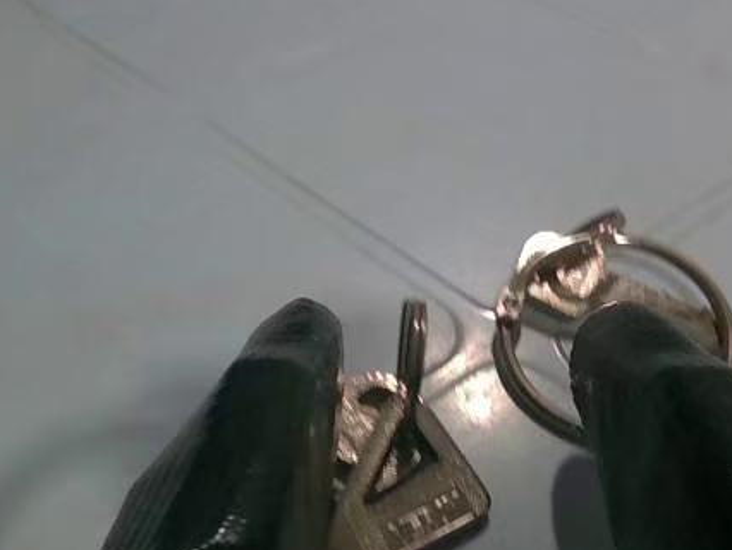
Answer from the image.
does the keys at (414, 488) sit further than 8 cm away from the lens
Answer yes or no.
Yes.
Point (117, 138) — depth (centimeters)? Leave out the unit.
17.0
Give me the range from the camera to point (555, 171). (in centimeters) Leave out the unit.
15.2
